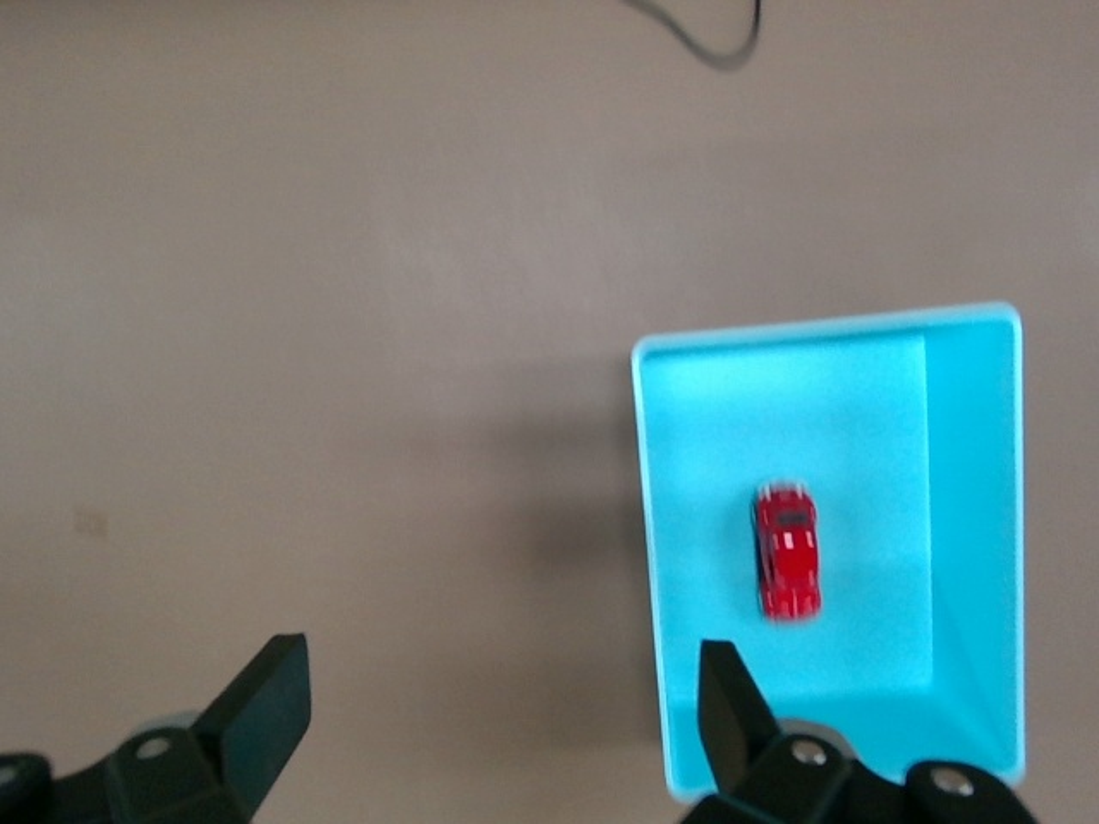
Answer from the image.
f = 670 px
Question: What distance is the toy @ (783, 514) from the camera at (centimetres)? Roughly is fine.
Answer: 50 centimetres.

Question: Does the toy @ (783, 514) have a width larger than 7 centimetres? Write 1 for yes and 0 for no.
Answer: 0

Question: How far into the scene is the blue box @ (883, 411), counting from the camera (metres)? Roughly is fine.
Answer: 0.51 metres.

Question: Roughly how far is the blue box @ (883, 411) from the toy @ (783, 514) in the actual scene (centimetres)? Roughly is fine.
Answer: 12 centimetres.

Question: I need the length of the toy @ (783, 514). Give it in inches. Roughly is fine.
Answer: 4 inches.

